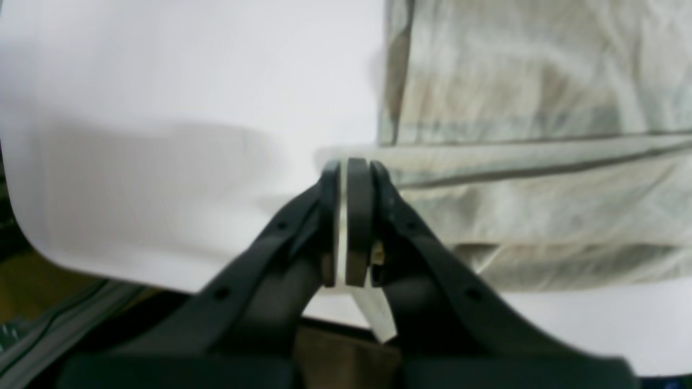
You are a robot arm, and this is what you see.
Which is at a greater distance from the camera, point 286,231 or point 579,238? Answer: Point 579,238.
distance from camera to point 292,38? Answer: About 0.138 m.
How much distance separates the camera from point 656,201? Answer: About 0.125 m.
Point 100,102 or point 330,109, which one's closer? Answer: Point 330,109.
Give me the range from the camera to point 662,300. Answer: About 0.145 m.
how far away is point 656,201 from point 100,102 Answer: About 0.286 m.
